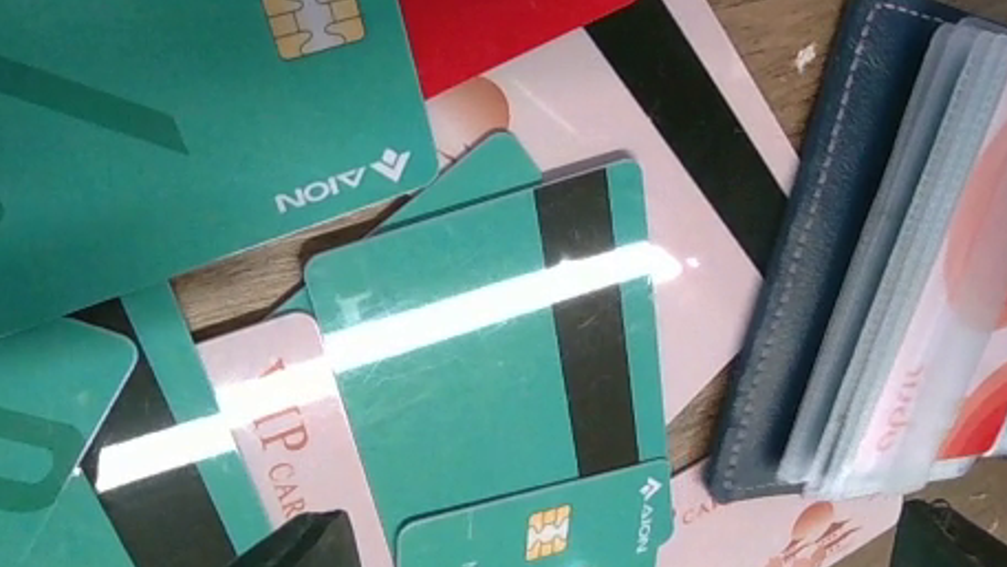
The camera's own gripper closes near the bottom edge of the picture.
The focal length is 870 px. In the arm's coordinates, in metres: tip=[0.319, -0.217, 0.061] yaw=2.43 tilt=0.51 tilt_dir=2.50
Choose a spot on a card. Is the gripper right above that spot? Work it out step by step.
Card: at (111, 16)
Where the gripper would land: (466, 355)
Error right in the picture ≈ -0.039 m
Error up in the picture ≈ 0.056 m
Picture right, in the arm's axes = (cos(yaw), sin(yaw)) = (cos(2.43), sin(2.43)) = (-0.757, 0.653)
Picture up, in the arm's axes = (-sin(yaw), cos(yaw)) = (-0.653, -0.757)
Move = error right × picture right + error up × picture up = -0.039 × (-0.757, 0.653) + 0.056 × (-0.653, -0.757) = (-0.007, -0.068) m
Goal = tip + move = (0.319, -0.217) + (-0.007, -0.068) = (0.312, -0.285) m
Distance to move = √((-0.007)² + (-0.068)²) = 0.068 m
Lined up (within 0.02 m)? 0.068 ≥ 0.02, so no
